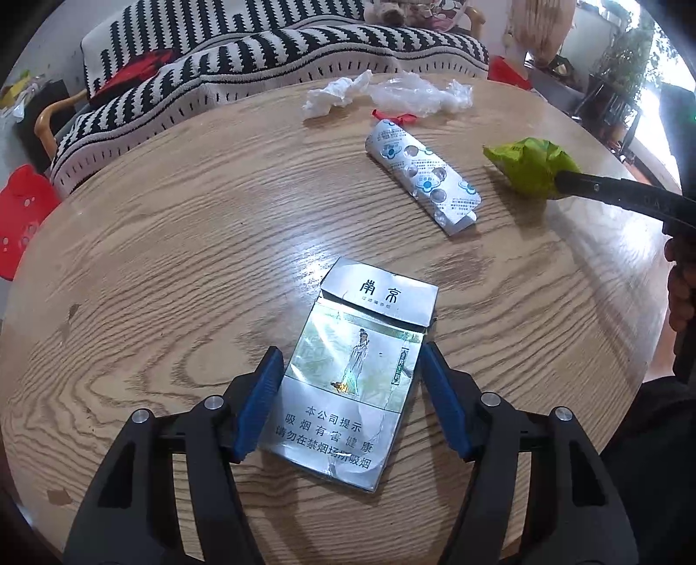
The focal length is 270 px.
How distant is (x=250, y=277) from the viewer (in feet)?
0.503

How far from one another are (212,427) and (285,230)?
0.440 feet

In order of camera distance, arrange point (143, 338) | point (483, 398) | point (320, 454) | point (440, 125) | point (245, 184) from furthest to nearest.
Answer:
point (440, 125) > point (245, 184) > point (143, 338) > point (320, 454) > point (483, 398)

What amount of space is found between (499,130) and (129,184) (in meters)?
0.454

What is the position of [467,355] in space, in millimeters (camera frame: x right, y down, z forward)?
(63, 39, 129)

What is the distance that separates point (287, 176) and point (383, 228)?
9.3cm

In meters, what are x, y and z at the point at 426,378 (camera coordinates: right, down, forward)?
(0.032, 0.039, 0.102)

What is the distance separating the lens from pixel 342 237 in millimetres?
168

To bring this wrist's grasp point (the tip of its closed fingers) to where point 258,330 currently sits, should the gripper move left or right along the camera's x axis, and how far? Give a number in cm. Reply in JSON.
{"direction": "left", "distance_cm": 4.9}

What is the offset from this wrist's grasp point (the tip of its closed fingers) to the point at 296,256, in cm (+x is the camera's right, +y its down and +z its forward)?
(-3.2, -5.1, 3.0)

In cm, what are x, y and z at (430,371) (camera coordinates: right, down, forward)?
(3.2, 3.5, 10.0)

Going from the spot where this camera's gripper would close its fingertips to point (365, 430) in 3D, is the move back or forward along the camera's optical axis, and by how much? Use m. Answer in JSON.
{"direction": "back", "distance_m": 0.033}

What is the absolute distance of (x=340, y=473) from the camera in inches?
3.46

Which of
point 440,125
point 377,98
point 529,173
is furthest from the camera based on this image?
point 440,125

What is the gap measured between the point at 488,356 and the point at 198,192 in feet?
0.817

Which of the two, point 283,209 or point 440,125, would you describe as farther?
point 440,125

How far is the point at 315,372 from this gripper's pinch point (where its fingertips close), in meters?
0.026

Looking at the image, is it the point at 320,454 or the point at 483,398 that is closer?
the point at 483,398

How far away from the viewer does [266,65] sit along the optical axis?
1.677ft

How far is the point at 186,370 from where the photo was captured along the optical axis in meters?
0.124

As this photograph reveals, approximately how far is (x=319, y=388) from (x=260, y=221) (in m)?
0.122

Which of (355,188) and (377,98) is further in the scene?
(377,98)

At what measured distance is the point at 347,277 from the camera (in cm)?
12.8

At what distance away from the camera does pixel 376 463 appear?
9.0 cm

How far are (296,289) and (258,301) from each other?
0.023 m

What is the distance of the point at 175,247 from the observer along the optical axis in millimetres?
167

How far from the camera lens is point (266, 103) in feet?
0.941
